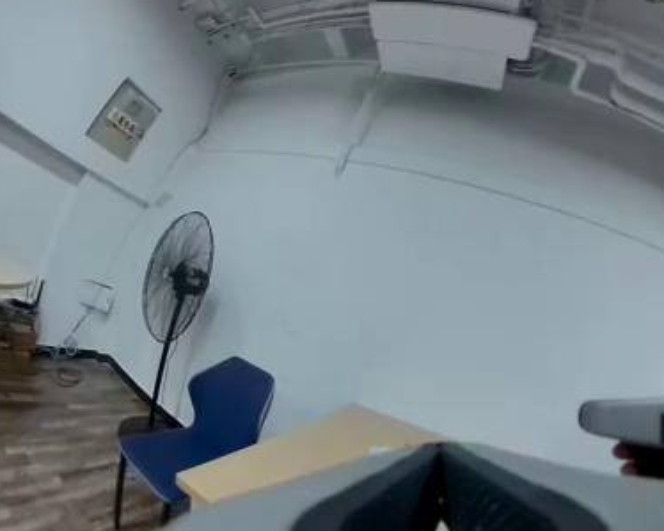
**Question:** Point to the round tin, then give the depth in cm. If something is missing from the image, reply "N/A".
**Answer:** N/A

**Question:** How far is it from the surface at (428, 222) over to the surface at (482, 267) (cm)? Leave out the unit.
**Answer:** 38.2

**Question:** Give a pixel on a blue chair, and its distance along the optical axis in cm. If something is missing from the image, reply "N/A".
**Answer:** (199, 430), 104.7 centimetres

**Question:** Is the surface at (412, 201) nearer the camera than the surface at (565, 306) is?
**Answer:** nope

